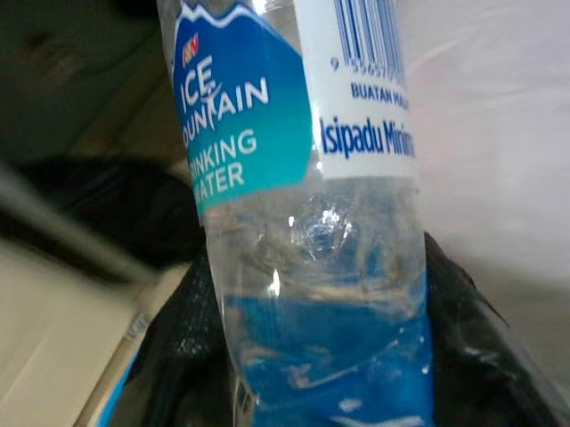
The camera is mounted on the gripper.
the spot at (454, 24) distance to camera	337 mm
the spot at (469, 109) → the spot at (497, 218) length	96 mm
the spot at (208, 261) z distance from camera	70 mm
sensor-to-spot at (469, 109) distance	279 mm
the spot at (326, 148) vs the spot at (497, 218) nearer camera	the spot at (326, 148)
